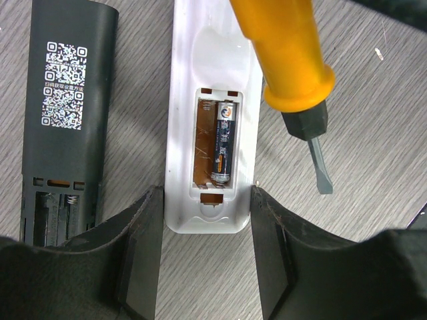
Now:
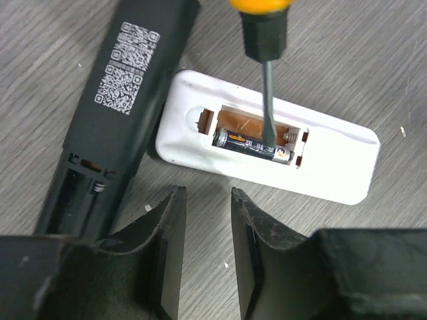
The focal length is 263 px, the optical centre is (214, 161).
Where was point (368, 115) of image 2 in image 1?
[330, 39]
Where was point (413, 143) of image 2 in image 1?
[394, 67]
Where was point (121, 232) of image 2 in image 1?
on the gripper
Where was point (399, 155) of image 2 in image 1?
[378, 83]
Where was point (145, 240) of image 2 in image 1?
on the gripper
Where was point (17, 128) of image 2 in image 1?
out of view
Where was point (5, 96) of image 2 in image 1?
out of view
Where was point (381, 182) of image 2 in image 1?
[359, 116]
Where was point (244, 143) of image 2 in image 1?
moved
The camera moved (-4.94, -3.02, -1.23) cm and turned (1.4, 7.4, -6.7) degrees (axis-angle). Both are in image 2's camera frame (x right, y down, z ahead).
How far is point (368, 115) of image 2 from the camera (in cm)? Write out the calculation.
In image 1: (330, 39)
Lens distortion: small
Corrected for the turn = (330, 39) rotated by (-1.4, -7.4, 6.7) degrees = (303, 64)
Parallax in x = 303 - 368 = -65 px
Pixels from centre = 303 - 214 = 89 px
Depth = (focal length * move right - pixels from centre * move ahead) / parallax = (263 * (-4.94) - 89 * (-1.23)) / (-65) = (-1299.22 - (-109.47)) / (-65) = -1189.75 / (-65) = 18.3 cm
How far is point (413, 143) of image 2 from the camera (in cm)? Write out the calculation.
In image 1: (394, 67)
Lens distortion: small
Corrected for the turn = (394, 67) rotated by (-1.4, -7.4, 6.7) degrees = (355, 99)
Parallax in x = 355 - 413 = -58 px
Pixels from centre = 355 - 214 = 141 px
Depth = (focal length * move right - pixels from centre * move ahead) / parallax = (263 * (-4.94) - 141 * (-1.23)) / (-58) = (-1299.22 - (-173.43)) / (-58) = -1125.79 / (-58) = 19.4 cm
